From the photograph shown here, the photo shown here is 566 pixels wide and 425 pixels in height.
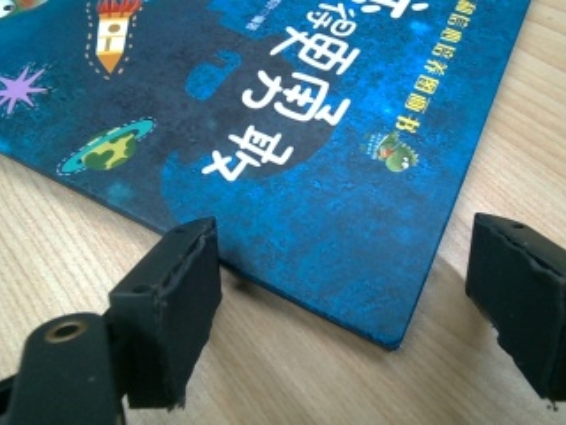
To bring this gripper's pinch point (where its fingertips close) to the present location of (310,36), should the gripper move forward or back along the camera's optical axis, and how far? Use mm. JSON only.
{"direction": "forward", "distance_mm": 29}

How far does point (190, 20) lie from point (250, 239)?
0.335ft

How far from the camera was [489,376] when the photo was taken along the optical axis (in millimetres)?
92

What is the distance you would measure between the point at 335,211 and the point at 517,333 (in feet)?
0.158

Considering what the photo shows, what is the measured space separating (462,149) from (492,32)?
0.206 feet

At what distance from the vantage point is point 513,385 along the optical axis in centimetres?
9.1

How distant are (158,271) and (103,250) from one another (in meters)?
0.060

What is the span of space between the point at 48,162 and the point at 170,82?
45 millimetres

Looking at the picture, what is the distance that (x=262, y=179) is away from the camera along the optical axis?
0.104 m

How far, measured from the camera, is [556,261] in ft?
0.206

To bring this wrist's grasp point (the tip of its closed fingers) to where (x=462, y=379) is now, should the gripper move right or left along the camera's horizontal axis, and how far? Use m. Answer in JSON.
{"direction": "right", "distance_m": 0.027}

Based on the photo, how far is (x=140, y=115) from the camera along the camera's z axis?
0.403 feet

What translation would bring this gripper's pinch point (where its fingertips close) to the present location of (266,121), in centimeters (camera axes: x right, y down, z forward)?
(-2.2, -3.4, 0.6)

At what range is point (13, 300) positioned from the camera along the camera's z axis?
0.113 meters

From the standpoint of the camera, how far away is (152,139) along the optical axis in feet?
0.382

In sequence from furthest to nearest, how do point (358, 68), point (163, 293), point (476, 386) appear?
1. point (358, 68)
2. point (476, 386)
3. point (163, 293)

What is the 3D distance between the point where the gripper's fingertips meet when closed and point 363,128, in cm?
3.2

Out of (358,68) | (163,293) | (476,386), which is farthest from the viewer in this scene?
(358,68)

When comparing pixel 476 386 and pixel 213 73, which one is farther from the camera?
pixel 213 73

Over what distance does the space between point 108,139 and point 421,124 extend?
9.3 cm

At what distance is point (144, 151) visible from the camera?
0.374ft

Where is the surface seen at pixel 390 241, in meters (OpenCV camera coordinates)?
(0.026, 0.007, 0.093)

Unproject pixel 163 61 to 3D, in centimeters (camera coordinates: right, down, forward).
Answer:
(-4.2, -5.3, 13.8)

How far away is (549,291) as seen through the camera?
0.196 feet

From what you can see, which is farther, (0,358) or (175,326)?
(0,358)

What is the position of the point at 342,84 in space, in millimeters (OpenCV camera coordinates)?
(20, -42, 125)

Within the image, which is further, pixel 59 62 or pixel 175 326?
pixel 59 62
